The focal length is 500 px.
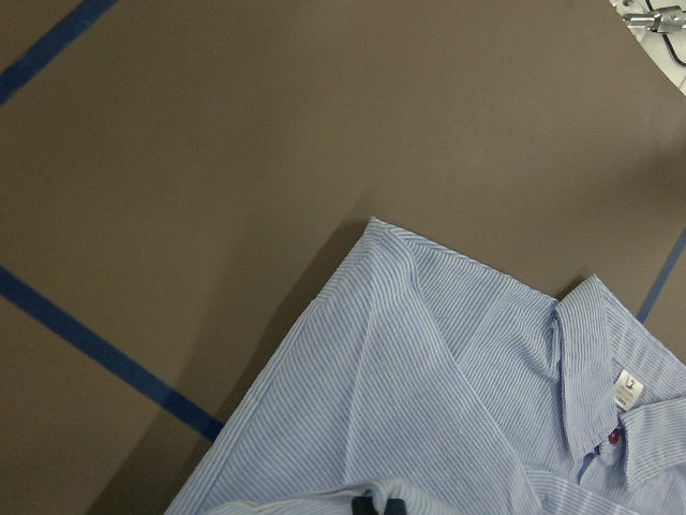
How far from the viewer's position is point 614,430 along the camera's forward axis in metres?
0.362

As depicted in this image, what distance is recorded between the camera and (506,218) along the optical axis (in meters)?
0.330

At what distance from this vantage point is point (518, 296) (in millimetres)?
331

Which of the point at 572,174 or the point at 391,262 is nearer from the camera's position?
the point at 391,262

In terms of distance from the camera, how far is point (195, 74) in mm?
254

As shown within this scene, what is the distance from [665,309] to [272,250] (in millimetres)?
318

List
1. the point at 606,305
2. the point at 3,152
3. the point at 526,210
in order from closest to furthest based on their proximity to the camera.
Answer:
1. the point at 3,152
2. the point at 526,210
3. the point at 606,305

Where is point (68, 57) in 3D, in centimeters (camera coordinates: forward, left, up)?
(23.2, 12.9, 9.5)

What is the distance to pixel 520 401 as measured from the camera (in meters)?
0.329

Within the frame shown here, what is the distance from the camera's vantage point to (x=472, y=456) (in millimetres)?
310

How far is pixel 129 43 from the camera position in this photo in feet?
0.796

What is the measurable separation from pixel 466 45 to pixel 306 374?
9.03 inches

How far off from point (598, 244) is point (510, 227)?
0.268 ft

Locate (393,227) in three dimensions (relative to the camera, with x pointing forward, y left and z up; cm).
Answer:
(29.6, -3.0, 1.9)

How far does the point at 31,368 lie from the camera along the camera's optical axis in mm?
223

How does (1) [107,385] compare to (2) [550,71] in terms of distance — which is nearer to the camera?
(1) [107,385]

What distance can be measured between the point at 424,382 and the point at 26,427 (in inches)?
8.15

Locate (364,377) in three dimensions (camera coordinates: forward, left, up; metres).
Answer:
(0.286, -0.012, -0.067)

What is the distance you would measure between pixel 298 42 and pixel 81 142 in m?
0.125

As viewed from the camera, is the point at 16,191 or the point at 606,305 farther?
the point at 606,305

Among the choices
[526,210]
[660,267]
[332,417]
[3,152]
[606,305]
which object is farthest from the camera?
[660,267]

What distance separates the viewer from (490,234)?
0.325m

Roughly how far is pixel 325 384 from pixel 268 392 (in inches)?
1.27
